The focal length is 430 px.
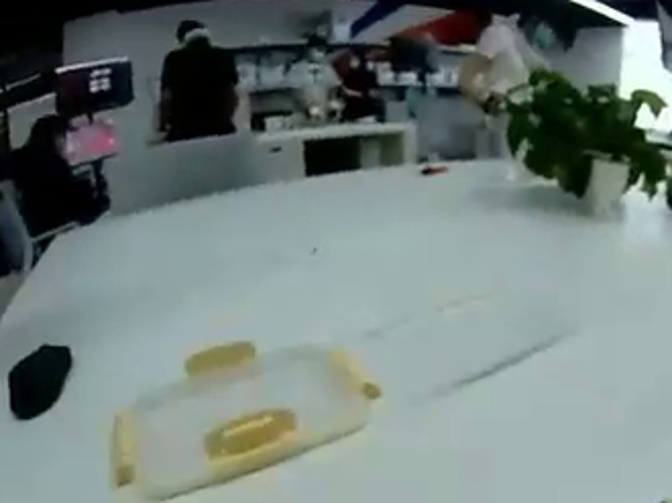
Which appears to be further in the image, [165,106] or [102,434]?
[165,106]

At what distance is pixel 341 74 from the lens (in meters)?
4.69

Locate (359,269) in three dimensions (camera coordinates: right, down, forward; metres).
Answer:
(0.029, 0.023, 0.536)

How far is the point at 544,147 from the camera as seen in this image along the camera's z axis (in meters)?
0.77

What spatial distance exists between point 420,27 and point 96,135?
14.328 feet

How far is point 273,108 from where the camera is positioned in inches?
192.74

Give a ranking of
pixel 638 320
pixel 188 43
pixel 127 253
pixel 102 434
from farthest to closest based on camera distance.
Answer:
pixel 188 43, pixel 127 253, pixel 638 320, pixel 102 434

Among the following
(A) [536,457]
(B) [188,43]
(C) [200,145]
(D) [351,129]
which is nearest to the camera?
(A) [536,457]

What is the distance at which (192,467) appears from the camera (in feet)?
0.82

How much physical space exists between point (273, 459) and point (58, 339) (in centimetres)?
35.3

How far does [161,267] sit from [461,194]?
0.63m

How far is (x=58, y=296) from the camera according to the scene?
1.825 feet

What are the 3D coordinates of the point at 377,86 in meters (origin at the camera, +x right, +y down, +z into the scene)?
(0.407, -1.904, 4.724)

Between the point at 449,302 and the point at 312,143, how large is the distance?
2.85 m

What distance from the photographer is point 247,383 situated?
33.4cm

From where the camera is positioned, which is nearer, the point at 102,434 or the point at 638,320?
the point at 102,434

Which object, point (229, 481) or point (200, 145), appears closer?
point (229, 481)

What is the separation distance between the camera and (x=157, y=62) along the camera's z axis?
170.09 inches

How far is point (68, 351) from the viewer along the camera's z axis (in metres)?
0.38

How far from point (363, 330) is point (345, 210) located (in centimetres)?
45.5

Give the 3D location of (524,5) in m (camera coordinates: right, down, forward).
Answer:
(2.464, -3.703, 5.124)

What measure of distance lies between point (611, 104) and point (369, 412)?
760 millimetres

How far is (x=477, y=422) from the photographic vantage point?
26.6 cm
